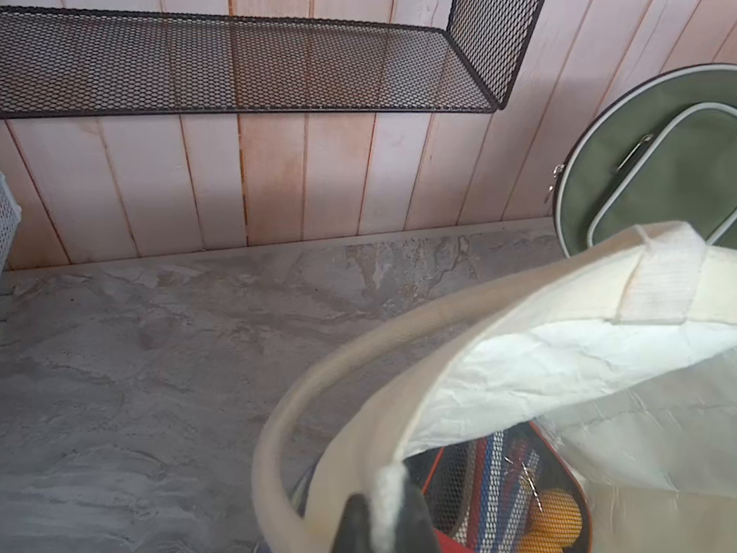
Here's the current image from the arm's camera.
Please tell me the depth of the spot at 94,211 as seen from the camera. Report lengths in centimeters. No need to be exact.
48 centimeters or so.
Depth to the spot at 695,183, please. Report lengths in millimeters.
It's about 343 millimeters away.
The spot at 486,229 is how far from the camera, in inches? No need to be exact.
24 inches from the camera.
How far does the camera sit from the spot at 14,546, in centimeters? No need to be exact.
36 centimeters from the camera.
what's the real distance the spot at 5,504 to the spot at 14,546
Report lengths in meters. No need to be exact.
0.03 meters
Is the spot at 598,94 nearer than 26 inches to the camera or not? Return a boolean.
true
